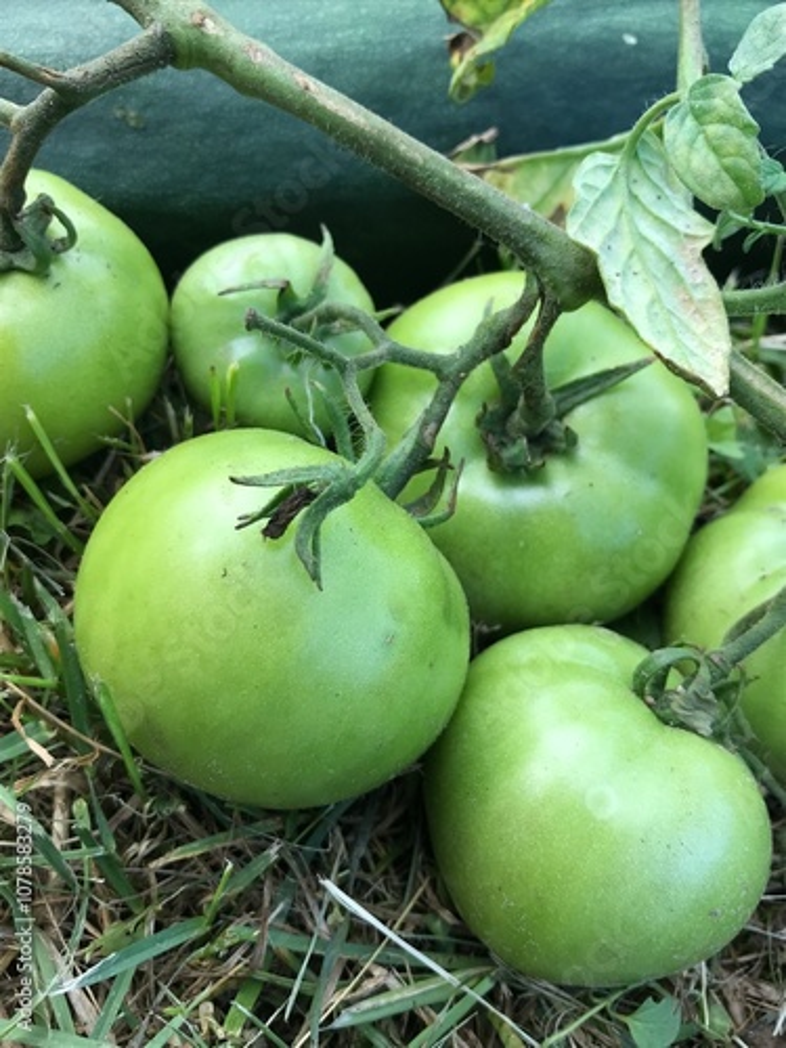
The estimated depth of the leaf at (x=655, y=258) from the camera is 34.9 centimeters.
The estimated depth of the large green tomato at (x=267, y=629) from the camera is 34.4 centimeters.
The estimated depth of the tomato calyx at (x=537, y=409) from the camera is 40.0 centimeters.
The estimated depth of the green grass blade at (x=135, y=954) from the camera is 38.3 centimeters.
